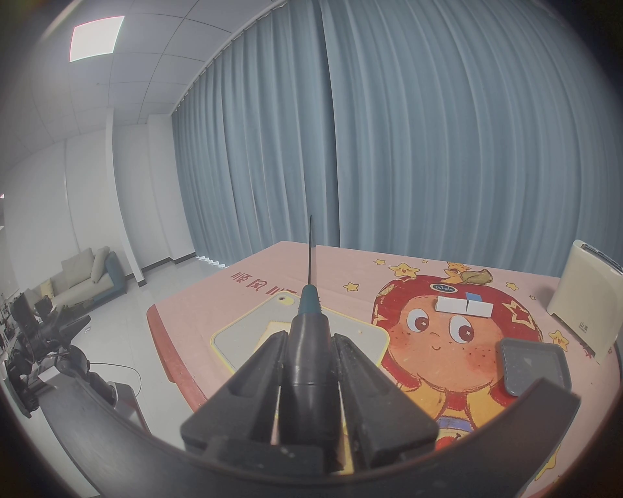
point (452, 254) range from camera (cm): 79.4
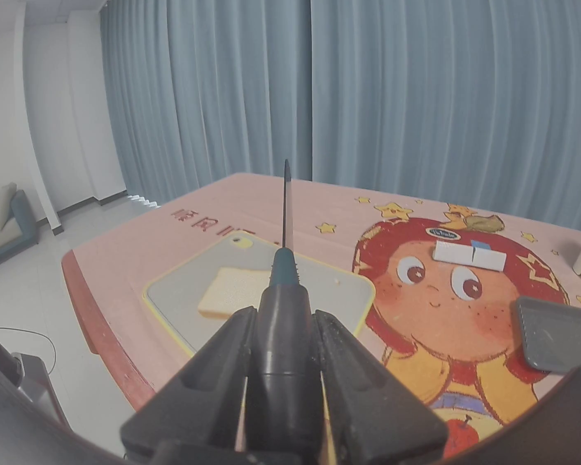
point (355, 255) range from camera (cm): 31.6
